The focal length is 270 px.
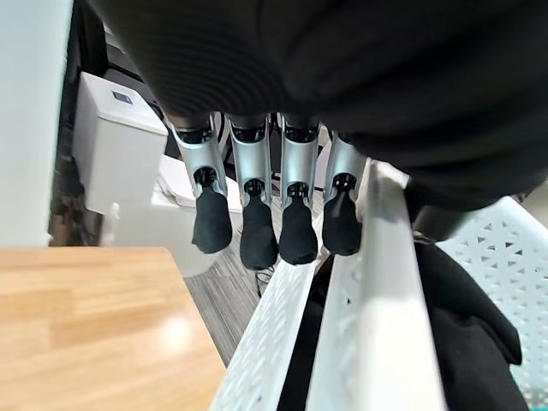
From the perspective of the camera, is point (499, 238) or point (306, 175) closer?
point (306, 175)

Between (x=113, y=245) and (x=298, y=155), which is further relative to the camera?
(x=113, y=245)

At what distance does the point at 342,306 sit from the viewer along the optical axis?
0.09m

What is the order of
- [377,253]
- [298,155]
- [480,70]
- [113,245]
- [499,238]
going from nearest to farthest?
1. [480,70]
2. [377,253]
3. [298,155]
4. [499,238]
5. [113,245]

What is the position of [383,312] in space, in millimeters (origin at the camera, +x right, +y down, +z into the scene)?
(25, 22, 66)

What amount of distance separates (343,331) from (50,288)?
52.2cm

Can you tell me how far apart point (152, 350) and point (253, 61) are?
47.2 centimetres

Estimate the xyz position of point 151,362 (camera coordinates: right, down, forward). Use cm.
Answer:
(-19.4, 21.3, 40.5)

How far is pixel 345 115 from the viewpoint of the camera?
66mm

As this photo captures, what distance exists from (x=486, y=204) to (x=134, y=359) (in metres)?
0.47

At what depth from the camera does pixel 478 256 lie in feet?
0.62

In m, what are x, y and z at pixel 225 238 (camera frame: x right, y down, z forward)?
(-0.023, 0.007, 0.114)

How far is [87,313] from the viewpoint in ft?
1.39

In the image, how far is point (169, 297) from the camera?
50.4 cm

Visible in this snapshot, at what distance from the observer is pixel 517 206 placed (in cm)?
18.0

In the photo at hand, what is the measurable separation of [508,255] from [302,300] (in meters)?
0.16

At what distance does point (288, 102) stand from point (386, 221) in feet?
0.16

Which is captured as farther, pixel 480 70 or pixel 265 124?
pixel 265 124

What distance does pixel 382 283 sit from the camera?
2.83 inches

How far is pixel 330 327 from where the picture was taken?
0.299 ft

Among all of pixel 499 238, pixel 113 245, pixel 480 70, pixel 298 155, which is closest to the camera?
pixel 480 70

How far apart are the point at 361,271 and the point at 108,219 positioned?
2.985 feet

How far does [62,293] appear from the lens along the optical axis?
43.2 cm
